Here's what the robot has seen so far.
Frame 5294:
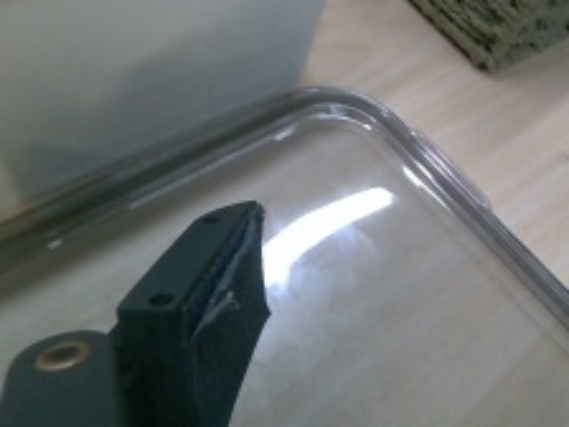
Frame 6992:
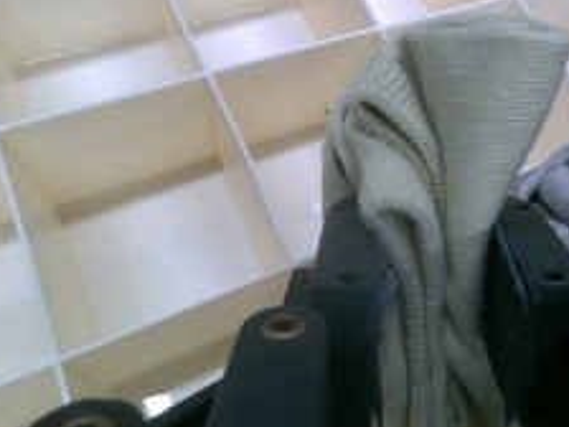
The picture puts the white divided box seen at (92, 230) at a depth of 19.5 centimetres.
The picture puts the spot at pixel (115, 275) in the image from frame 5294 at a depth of 16.5 centimetres.
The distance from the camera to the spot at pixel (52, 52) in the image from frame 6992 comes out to 21.8 centimetres.
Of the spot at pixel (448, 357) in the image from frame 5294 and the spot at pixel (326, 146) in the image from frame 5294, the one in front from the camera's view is the spot at pixel (448, 357) in the image from frame 5294.
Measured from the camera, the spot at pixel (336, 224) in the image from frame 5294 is 18.1 centimetres away.
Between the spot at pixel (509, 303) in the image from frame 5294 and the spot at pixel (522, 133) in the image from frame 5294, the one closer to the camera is the spot at pixel (509, 303) in the image from frame 5294.
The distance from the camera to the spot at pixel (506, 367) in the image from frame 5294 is 16.3 centimetres.
